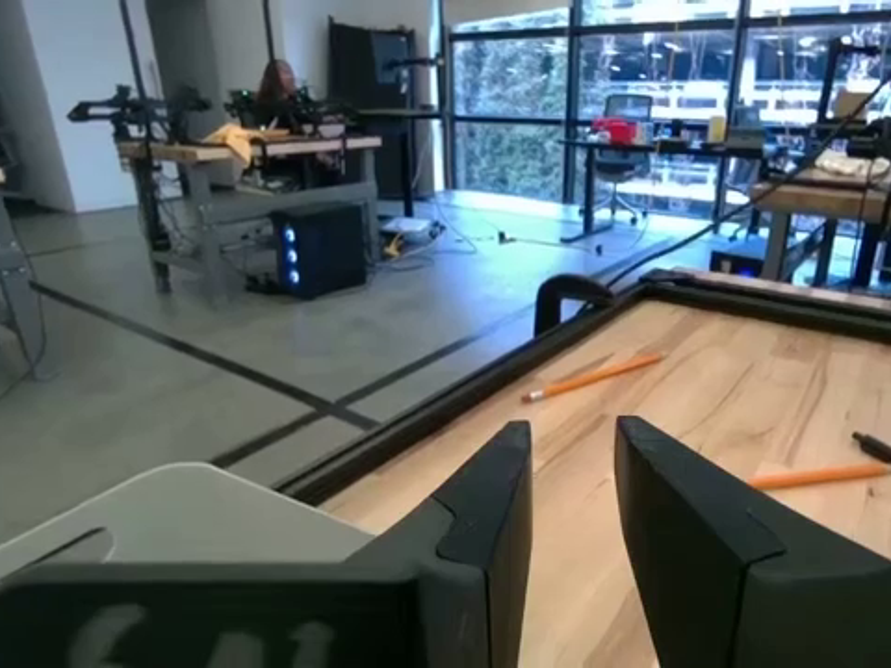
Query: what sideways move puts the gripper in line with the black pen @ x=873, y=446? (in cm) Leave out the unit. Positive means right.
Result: 26.0
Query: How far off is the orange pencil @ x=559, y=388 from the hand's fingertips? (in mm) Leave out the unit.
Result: 440
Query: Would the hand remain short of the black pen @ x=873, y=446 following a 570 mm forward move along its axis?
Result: no
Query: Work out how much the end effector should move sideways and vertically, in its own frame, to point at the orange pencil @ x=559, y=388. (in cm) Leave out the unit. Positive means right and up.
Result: 2.9, -17.3
